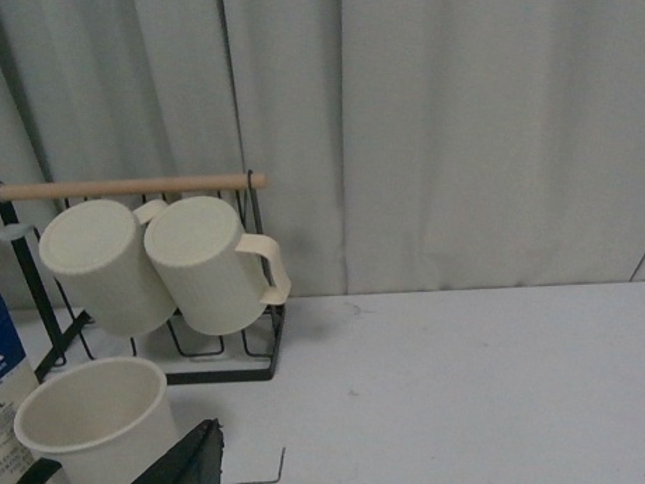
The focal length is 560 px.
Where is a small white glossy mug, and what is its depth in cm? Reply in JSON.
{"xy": [98, 420], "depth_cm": 42.0}
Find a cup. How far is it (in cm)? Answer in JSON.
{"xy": [199, 247], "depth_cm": 42.5}
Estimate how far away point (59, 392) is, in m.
0.392
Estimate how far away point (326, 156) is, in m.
0.538
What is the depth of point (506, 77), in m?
0.503
